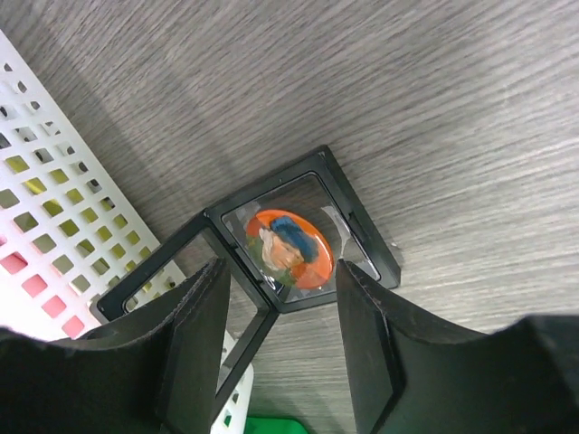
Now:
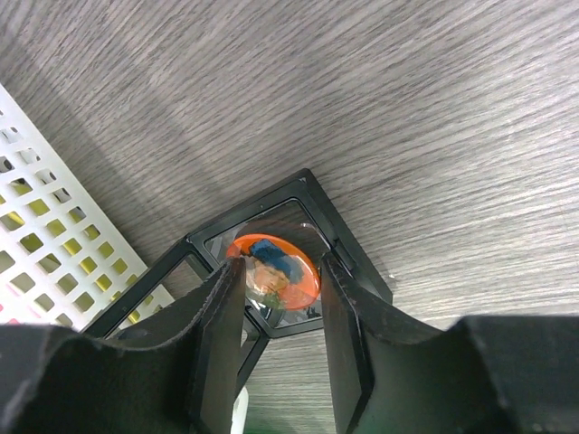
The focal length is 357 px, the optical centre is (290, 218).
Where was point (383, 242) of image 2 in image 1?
[386, 210]
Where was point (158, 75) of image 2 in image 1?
[175, 50]
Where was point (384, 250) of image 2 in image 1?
[387, 218]
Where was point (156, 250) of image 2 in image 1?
[167, 225]
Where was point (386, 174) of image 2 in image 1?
[389, 142]
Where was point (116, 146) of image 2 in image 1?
[132, 122]
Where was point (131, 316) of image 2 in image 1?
[145, 288]
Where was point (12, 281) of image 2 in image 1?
[36, 241]
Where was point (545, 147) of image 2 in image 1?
[539, 111]
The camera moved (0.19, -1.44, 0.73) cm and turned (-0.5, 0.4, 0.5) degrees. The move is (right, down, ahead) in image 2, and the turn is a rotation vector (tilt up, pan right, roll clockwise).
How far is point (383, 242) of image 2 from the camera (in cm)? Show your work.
Same point in image 1: (386, 210)
Lens distortion: small
Corrected for the turn = (386, 210) rotated by (0.5, -0.4, -0.5) degrees = (383, 206)
Disparity in y = 206 - 242 = -36 px
Pixels from centre = 206 - 218 = -12 px
Depth = (focal length * move down - pixels from centre * move ahead) / disparity = (357 * (-1.44) - (-12) * 0.73) / (-36) = (-514.08 - (-8.76)) / (-36) = -505.32 / (-36) = 14.0 cm
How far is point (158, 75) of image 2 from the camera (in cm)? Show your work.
Same point in image 1: (175, 50)
Lens distortion: small
Corrected for the turn = (175, 50) rotated by (0.5, -0.4, -0.5) degrees = (170, 47)
Disparity in y = 47 - 75 = -28 px
Pixels from centre = 47 - 218 = -171 px
Depth = (focal length * move down - pixels from centre * move ahead) / disparity = (357 * (-1.44) - (-171) * 0.73) / (-28) = (-514.08 - (-124.83)) / (-28) = -389.25 / (-28) = 13.9 cm
